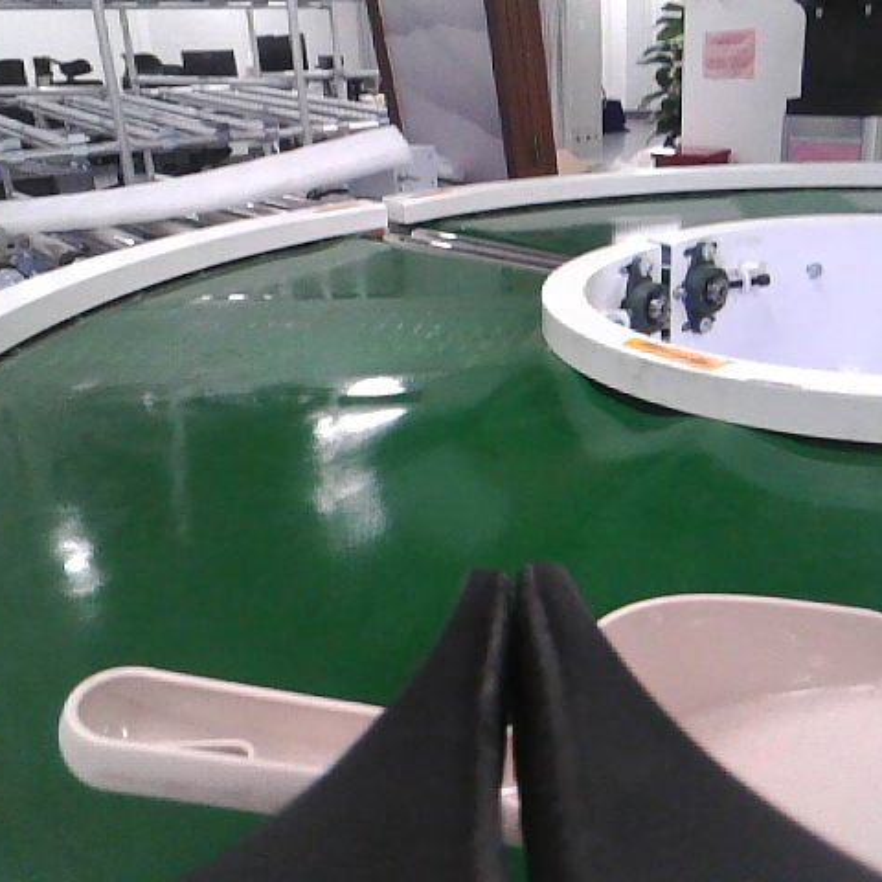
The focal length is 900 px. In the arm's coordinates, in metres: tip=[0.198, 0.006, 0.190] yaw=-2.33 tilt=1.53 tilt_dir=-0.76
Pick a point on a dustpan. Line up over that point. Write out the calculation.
Dustpan: at (811, 719)
Spot straight below the gripper: below the picture
Error right in the picture ≈ 0.108 m
Error up in the picture ≈ 0.166 m
Picture right, in the arm's axes = (cos(yaw), sin(yaw)) = (cos(-2.33), sin(-2.33)) = (-0.688, -0.725)
Picture up, in the arm's axes = (-sin(yaw), cos(yaw)) = (0.725, -0.688)
Move = error right × picture right + error up × picture up = 0.108 × (-0.688, -0.725) + 0.166 × (0.725, -0.688) = (0.046, -0.193) m
Target = tip + move = (0.198, 0.006) + (0.046, -0.193) = (0.244, -0.187) m
Distance to move = √(0.046² + (-0.193)²) = 0.198 m
Lined up before moving (within 0.02 m)? 0.198 ≥ 0.02, so no
